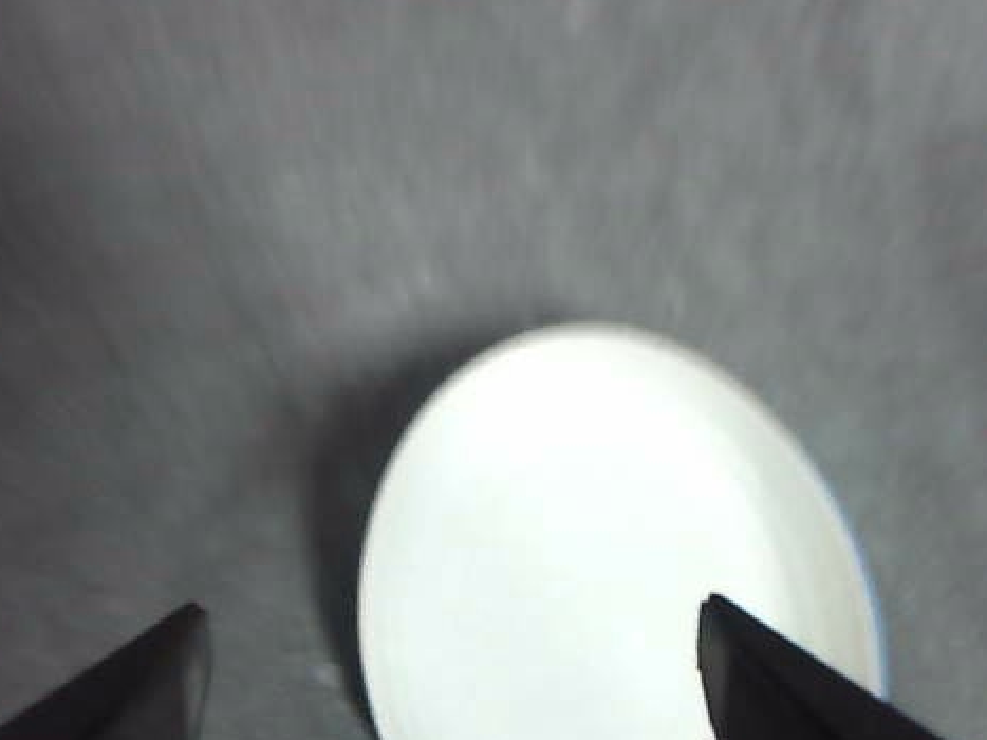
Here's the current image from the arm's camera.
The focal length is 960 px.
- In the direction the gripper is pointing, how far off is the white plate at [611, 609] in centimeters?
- The approach depth from the fingertips to the white plate at [611, 609] is about 19.0 cm.
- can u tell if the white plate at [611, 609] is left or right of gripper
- Relative to my fingers, the white plate at [611, 609] is on my right.
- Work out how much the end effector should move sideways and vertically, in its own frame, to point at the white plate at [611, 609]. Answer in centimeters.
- The sideways and vertical offset from the gripper's axis to the white plate at [611, 609] is 5.4 cm right and 12.1 cm down.
